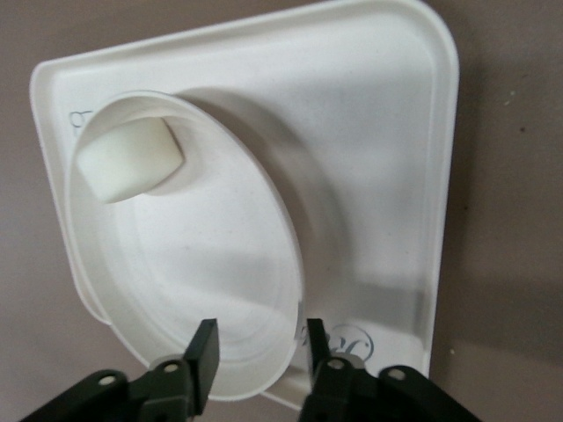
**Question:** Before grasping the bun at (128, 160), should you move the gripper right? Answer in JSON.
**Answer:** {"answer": false}

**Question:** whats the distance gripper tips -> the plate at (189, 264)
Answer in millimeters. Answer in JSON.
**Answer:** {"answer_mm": 102}

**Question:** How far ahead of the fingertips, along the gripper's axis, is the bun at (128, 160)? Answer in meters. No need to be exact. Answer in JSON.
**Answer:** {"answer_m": 0.05}

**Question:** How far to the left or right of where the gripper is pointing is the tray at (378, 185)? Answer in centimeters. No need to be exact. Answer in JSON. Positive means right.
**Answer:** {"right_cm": 6}

